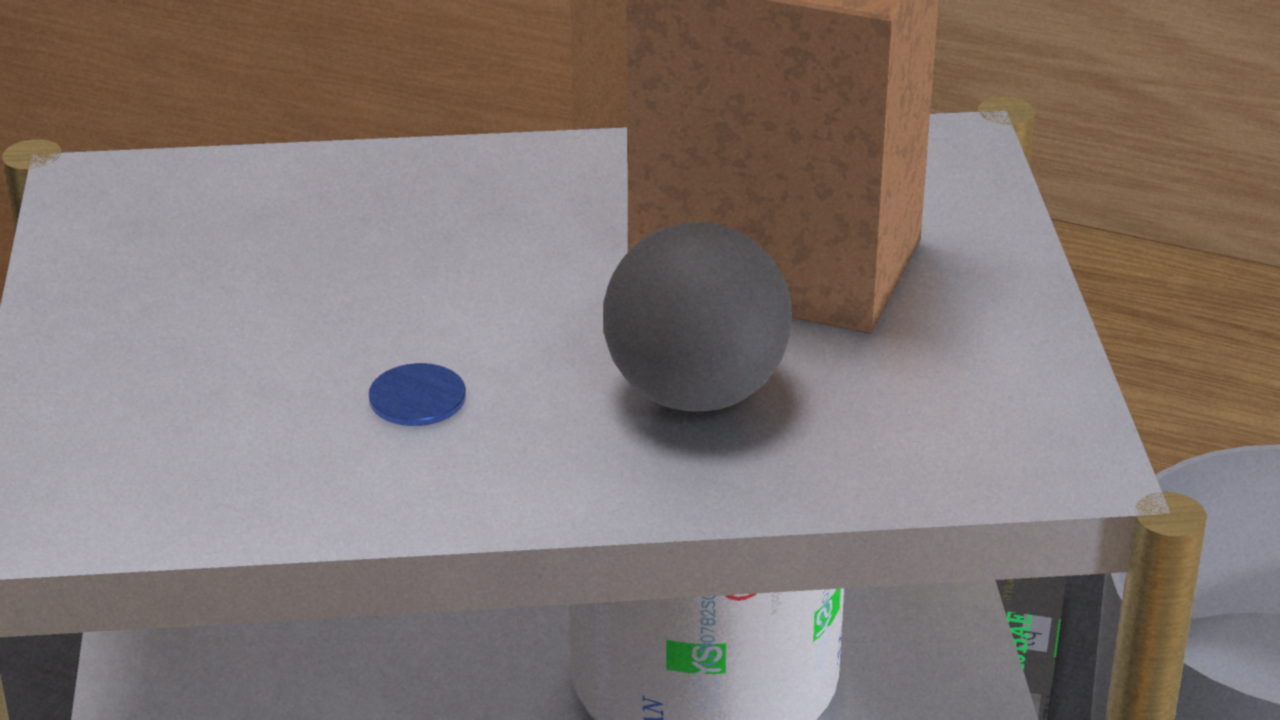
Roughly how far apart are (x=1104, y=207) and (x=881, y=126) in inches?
82.65

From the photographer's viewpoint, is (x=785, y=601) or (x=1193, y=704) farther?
(x=1193, y=704)

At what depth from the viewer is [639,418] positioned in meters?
0.586

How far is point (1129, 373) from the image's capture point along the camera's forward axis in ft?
8.028

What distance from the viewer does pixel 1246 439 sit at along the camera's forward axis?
7.749ft

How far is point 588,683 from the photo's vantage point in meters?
0.689

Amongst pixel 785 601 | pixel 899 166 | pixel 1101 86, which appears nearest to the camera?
pixel 899 166

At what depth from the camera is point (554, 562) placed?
0.550 meters

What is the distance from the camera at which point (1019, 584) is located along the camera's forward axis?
3.802ft

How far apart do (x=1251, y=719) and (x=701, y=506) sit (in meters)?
0.497

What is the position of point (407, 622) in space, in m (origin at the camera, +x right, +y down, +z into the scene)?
(-0.066, 0.075, 0.732)

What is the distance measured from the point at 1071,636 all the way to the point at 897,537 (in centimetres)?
62.2

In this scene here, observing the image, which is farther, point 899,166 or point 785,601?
point 785,601

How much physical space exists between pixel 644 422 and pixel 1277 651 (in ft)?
2.080

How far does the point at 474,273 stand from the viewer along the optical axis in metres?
0.635

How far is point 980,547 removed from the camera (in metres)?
0.558

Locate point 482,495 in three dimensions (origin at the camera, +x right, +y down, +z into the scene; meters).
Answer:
(-0.034, 0.030, 0.563)
